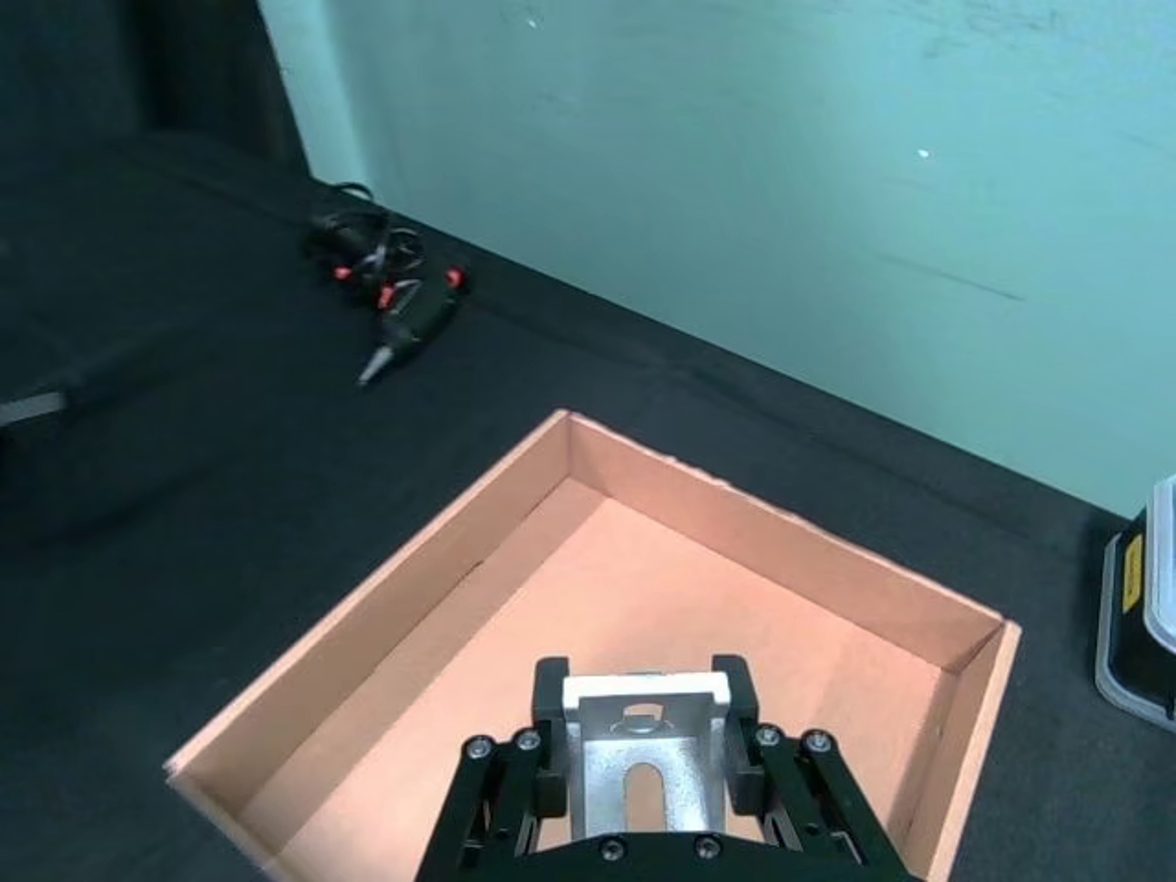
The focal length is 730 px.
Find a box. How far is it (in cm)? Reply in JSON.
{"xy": [594, 550], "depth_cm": 32.2}
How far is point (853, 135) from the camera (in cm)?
58.0
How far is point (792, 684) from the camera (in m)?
0.28
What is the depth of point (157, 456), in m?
0.36
